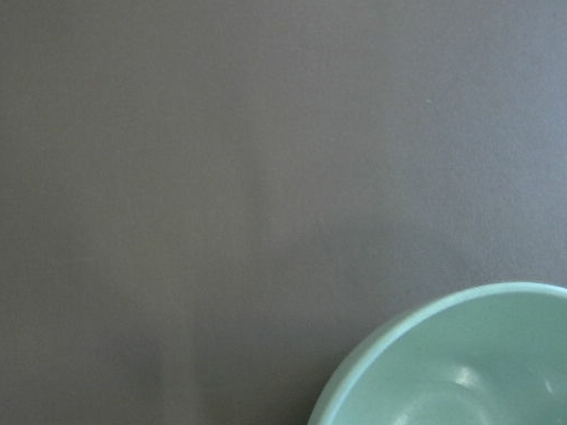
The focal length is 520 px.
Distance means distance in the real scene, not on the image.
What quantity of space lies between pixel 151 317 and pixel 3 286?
53mm

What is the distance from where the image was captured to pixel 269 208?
0.20m

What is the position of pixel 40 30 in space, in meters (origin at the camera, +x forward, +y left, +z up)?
(0.190, 0.089, 0.067)

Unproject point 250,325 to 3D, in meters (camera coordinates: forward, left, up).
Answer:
(0.195, 0.012, -0.043)

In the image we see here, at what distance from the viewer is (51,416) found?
179mm

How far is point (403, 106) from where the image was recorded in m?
0.21

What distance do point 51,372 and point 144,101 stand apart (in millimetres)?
105

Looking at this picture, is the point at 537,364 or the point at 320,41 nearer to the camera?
the point at 537,364

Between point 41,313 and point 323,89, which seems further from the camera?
point 323,89

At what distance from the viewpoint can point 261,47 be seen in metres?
0.20

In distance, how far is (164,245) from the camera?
0.19 metres

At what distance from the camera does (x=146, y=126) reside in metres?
0.19

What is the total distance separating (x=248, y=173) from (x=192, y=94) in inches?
1.45

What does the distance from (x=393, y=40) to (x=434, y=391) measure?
14.0 centimetres

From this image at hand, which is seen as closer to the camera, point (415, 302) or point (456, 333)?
point (456, 333)

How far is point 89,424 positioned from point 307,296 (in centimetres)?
9.3

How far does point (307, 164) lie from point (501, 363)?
0.10m

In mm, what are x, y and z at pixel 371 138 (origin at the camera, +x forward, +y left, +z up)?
(210, -35, 30)

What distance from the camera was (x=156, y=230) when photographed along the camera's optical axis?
0.628 feet

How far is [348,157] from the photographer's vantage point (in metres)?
0.21

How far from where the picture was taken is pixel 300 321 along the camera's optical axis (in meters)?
0.20
